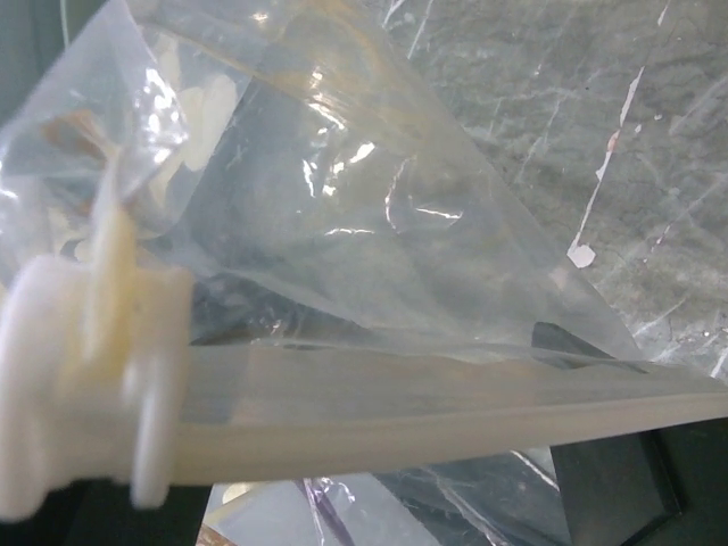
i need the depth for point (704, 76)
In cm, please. 18.2 cm
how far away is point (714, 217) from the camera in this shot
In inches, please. 7.4 in
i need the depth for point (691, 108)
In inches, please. 7.4 in
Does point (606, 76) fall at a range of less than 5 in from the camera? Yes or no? no
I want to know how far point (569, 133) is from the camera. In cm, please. 23.0 cm
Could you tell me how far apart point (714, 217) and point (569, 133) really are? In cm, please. 7.5 cm
